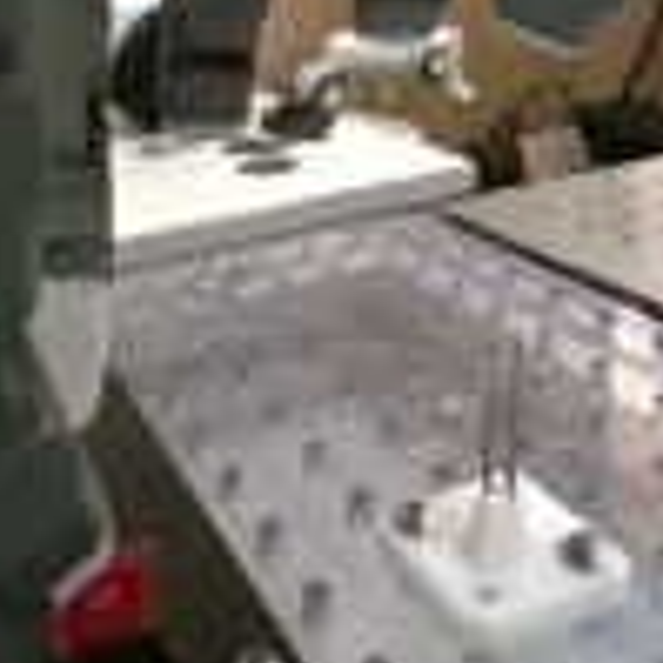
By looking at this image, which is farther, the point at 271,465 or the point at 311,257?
the point at 311,257

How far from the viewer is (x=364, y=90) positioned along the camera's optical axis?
291.3 cm

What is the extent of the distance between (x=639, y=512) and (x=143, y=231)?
510 mm

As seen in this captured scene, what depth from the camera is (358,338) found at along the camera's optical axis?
31.8 cm

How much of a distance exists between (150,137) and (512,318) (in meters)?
0.69

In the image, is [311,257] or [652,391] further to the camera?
[311,257]

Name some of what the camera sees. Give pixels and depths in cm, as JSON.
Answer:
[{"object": "small red board", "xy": [103, 606], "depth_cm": 15.5}, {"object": "white block", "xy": [505, 565], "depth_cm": 19.4}]

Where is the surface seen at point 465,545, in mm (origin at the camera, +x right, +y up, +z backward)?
(27, -34, -197)

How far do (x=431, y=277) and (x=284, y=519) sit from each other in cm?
15.6

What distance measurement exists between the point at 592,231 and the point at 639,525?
0.21 m

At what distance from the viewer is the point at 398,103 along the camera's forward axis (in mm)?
3106

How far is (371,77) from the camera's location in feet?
9.19

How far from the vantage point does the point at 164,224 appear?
694mm

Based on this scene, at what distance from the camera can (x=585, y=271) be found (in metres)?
0.37

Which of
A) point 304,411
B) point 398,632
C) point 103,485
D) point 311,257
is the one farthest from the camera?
point 311,257

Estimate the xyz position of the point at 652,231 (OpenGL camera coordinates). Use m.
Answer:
(0.133, 0.032, -0.407)

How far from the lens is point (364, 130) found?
93.5 cm

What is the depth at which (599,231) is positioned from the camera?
411mm
